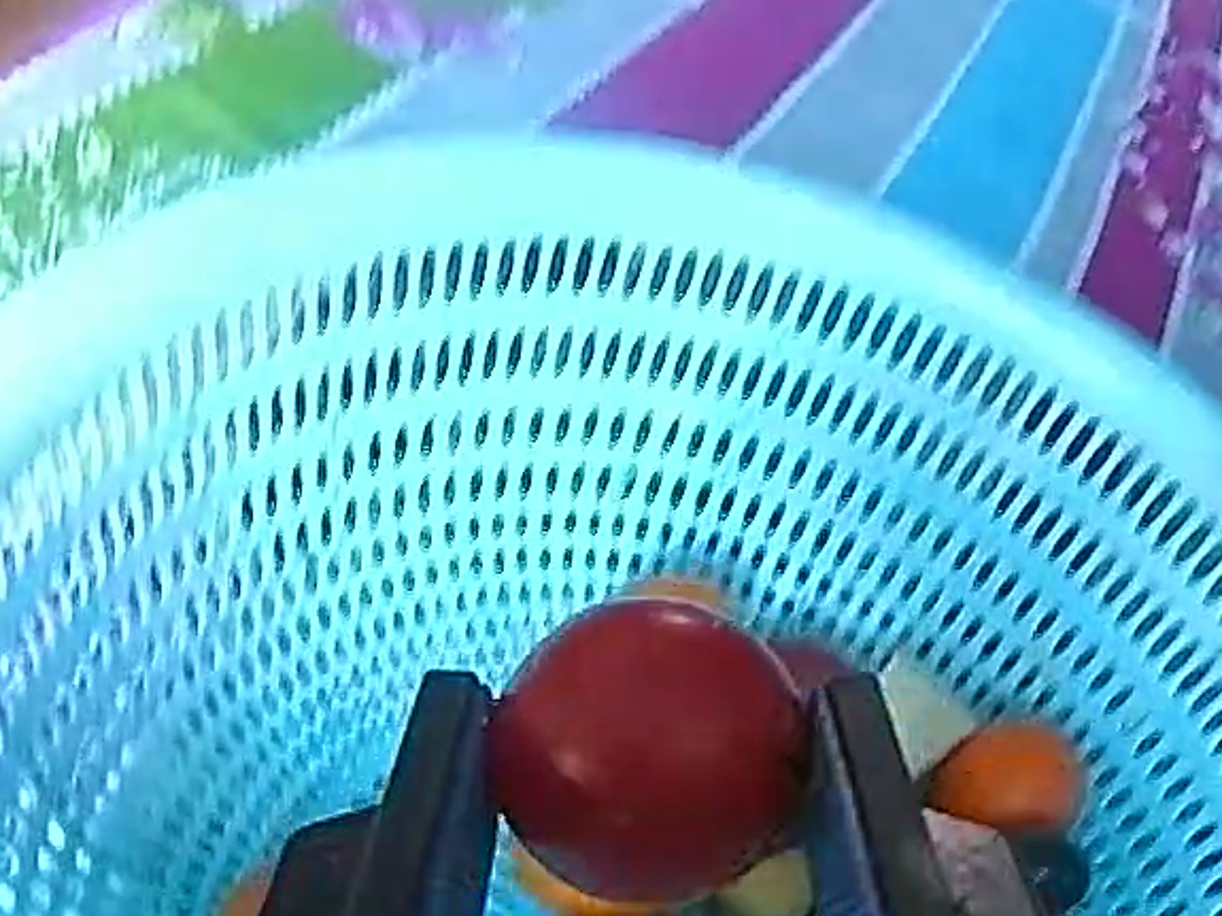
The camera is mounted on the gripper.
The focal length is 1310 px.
<question>What distance separates the blue basket from the camera?</question>
<answer>Roughly 26 centimeters</answer>
<question>Estimate the dark red round fruit at (653,730)'s real width, not how big it looks in the image.</question>
<answer>Roughly 3 centimeters</answer>
